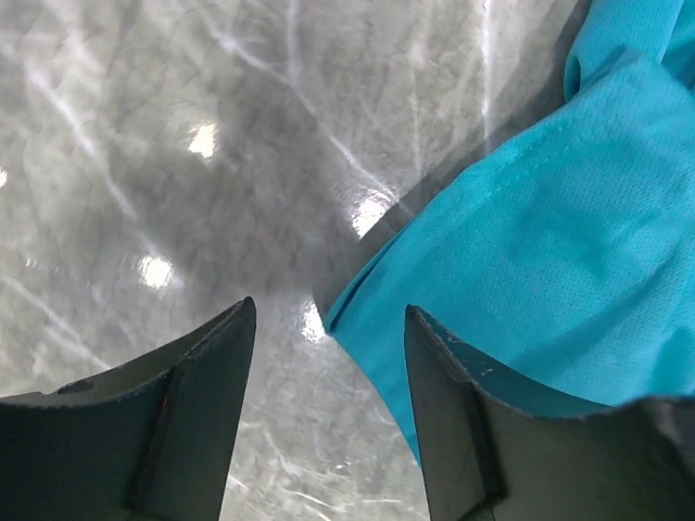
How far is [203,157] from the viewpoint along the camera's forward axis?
0.146 m

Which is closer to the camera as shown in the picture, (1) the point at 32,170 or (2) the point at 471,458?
(2) the point at 471,458

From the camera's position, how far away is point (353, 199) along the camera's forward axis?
16.2cm

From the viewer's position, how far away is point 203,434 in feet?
0.323

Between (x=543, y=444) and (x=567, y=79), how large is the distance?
0.488ft

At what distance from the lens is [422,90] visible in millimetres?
154

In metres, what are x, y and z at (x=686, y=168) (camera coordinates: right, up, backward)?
(0.104, 0.029, -0.128)

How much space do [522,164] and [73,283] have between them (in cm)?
16.6

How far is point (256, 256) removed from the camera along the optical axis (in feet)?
0.529

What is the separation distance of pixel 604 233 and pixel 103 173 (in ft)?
0.558

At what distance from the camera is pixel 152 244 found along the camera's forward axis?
15.2 centimetres

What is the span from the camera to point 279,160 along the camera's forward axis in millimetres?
152

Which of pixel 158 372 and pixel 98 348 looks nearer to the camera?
pixel 158 372

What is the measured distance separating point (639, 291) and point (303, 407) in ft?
0.453

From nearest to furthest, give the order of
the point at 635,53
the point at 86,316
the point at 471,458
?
the point at 471,458 < the point at 635,53 < the point at 86,316

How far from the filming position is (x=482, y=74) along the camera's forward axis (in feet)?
0.512

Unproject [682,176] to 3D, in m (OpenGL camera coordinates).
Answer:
(0.103, 0.027, -0.129)

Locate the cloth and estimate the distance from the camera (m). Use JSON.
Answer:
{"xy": [543, 272], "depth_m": 0.156}
